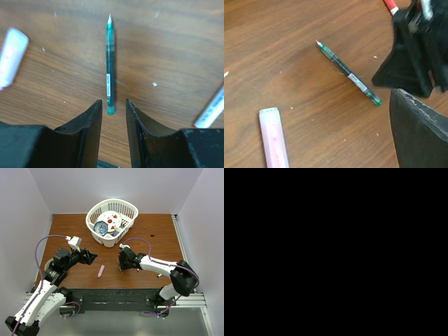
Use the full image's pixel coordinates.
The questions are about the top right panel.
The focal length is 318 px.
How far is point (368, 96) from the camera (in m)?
0.428
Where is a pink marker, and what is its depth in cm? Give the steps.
Position in the image: (274, 153)
Endpoints: (264, 158), (287, 154)
Span in pixels = √((287 - 264)² + (158 - 154)²) = 23 px
Physical span ≈ 2.5 cm
Depth = focal length × physical span / span in pixels = 318 × 2.5 / 23 = 34.6 cm
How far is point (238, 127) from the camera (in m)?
0.353
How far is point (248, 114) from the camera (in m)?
0.362
